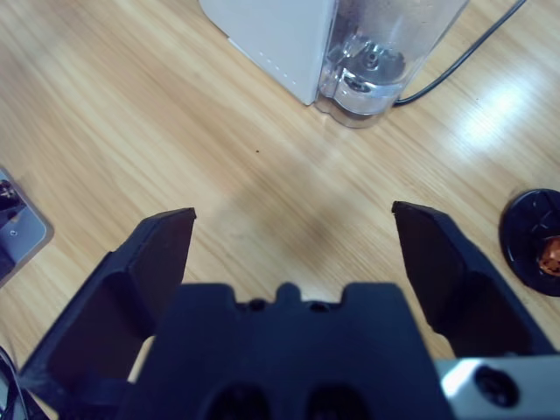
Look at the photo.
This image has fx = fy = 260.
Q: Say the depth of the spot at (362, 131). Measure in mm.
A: ~281mm
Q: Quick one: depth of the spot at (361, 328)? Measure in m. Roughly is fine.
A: ~0.05m
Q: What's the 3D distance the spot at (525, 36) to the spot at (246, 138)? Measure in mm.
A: ~383mm
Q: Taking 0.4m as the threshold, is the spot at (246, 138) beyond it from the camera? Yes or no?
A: no
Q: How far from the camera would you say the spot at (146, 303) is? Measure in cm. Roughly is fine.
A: ~8cm
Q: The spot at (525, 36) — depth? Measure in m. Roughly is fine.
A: ~0.32m
